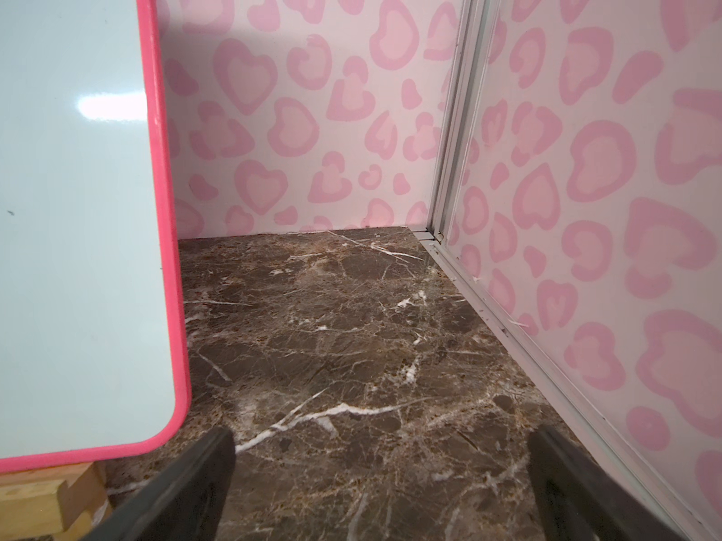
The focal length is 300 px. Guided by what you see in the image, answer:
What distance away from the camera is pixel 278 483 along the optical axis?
0.626 feet

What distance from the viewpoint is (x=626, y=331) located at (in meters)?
0.271

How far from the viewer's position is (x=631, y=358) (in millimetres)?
268

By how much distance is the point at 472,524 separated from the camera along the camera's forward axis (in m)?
0.176

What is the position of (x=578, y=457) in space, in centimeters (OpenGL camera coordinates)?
(5.6, -4.5, -7.5)

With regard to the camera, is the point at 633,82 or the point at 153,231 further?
the point at 633,82

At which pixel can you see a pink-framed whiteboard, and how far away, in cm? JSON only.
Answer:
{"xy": [55, 234], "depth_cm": 13.8}

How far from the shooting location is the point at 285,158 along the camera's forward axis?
448mm

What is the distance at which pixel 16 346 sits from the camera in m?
0.141

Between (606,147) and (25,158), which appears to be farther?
(606,147)

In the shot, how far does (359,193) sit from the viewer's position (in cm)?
50.0

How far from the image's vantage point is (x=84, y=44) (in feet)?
0.427

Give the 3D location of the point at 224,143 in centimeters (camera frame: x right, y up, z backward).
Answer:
(-18.3, 16.0, -42.1)

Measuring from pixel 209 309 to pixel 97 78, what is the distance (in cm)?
22.0

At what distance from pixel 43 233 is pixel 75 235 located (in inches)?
0.45

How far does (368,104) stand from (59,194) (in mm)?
387

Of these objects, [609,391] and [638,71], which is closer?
[638,71]

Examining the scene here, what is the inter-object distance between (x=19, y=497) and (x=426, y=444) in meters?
0.206
